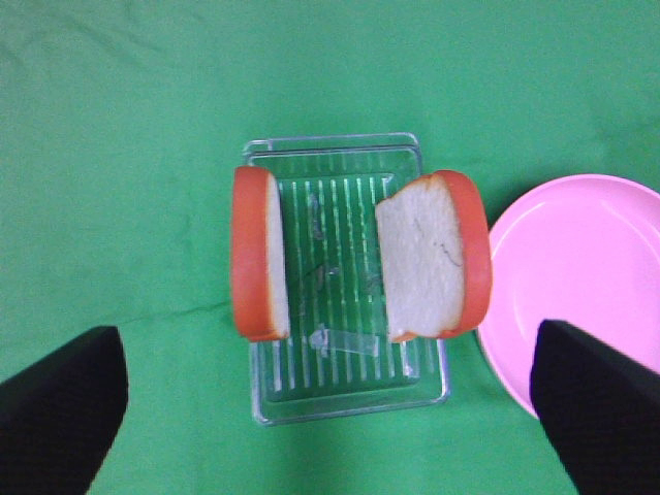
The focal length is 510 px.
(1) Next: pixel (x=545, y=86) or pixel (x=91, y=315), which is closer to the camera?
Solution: Pixel (x=91, y=315).
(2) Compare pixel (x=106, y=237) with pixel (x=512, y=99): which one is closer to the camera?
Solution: Pixel (x=106, y=237).
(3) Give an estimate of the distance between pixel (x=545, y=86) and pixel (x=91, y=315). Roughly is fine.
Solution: 43 cm.
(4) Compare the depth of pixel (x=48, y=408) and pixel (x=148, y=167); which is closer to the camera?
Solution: Pixel (x=48, y=408).
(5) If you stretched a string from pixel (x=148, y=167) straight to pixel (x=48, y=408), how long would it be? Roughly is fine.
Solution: 34 cm.
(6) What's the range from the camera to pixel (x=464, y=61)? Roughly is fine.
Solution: 45 cm.
